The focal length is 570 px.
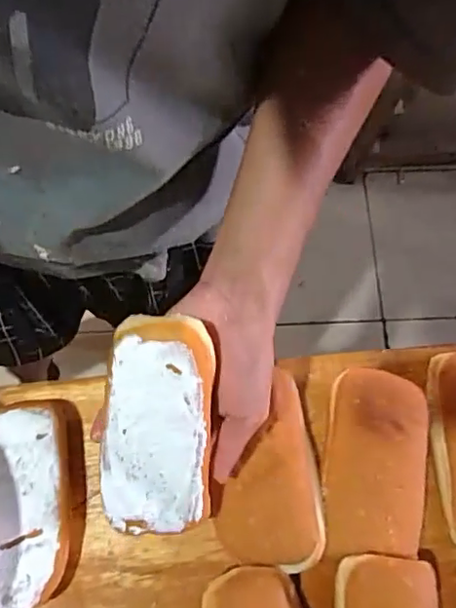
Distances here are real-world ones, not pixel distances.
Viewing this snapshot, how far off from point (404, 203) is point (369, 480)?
1.20 m

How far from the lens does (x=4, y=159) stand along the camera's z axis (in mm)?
351

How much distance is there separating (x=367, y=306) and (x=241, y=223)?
44.58 inches

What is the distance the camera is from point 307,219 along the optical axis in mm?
382

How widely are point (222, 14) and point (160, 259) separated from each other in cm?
21.1

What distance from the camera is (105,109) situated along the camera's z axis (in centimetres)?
30.5

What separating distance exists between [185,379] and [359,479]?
167 mm

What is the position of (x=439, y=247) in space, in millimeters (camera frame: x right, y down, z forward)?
(528, -138, 1494)

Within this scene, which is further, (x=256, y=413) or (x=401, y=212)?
(x=401, y=212)

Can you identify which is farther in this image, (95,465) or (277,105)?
(95,465)

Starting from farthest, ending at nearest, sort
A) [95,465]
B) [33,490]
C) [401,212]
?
[401,212] → [95,465] → [33,490]

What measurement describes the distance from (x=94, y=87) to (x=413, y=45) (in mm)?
172

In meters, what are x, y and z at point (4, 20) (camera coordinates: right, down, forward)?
(-0.093, -0.117, 0.244)

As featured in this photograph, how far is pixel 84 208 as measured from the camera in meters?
0.39

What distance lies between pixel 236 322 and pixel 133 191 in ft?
0.35

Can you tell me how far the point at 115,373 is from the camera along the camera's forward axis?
345mm

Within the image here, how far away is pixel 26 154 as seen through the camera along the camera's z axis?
346 millimetres

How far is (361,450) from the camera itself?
424 millimetres

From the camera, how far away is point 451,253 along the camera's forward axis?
4.894 feet

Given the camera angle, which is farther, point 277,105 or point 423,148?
point 423,148

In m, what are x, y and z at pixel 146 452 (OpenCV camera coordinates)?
(-0.053, 0.097, 0.362)

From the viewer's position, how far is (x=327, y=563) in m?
0.42

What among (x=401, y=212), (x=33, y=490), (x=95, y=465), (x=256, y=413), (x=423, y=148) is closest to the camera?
(x=256, y=413)
